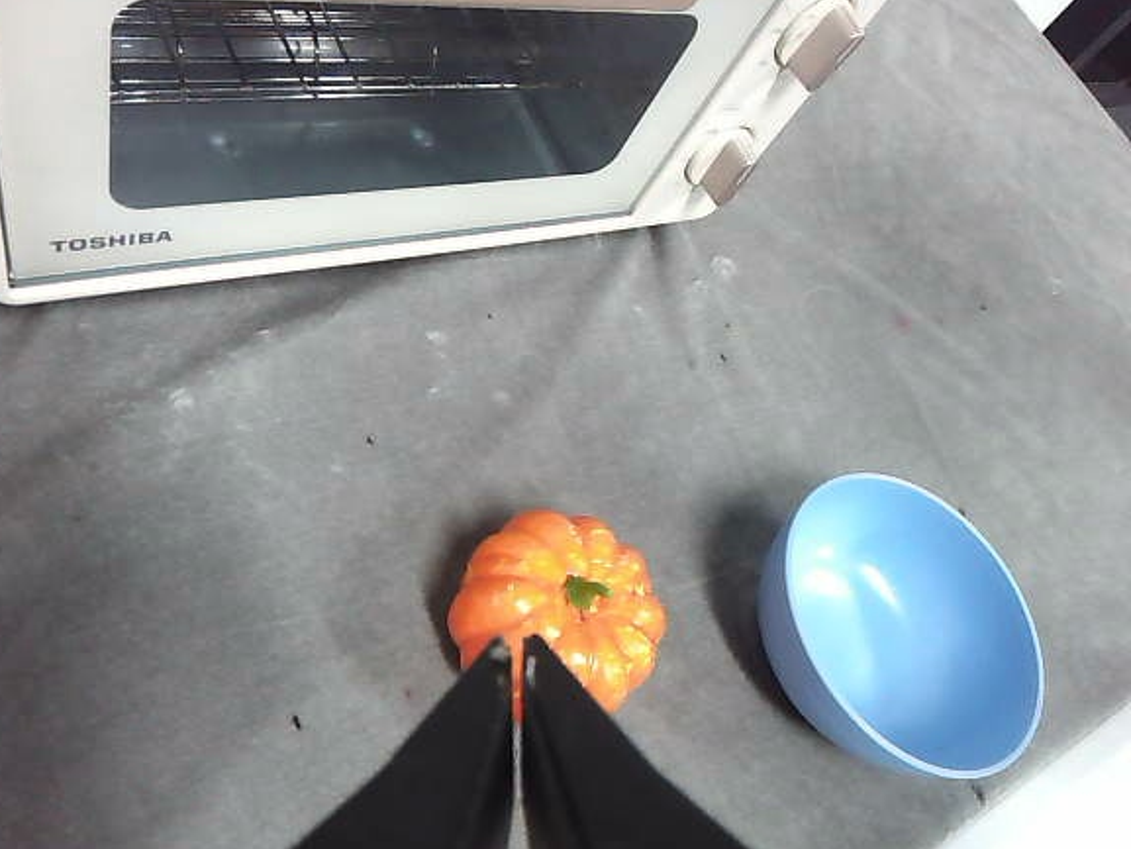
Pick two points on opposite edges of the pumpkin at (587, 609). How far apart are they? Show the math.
Real size ≈ 8.4 cm
Edges: (466, 573), (663, 633)
Size in the image = √((663 − 466)² + (633 − 573)²) = 206 px
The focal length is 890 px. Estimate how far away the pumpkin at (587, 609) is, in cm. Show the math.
Distance = focal length × real size / size in the image = 890 × 8.4 / 206 = 36.3 cm
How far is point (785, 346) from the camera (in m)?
0.525
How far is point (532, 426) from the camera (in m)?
0.426
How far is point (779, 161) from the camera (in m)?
0.614
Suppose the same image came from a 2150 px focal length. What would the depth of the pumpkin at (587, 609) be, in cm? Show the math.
Distance = focal length × real size / size in the image = 2150 × 8.4 / 206 = 87.7 cm
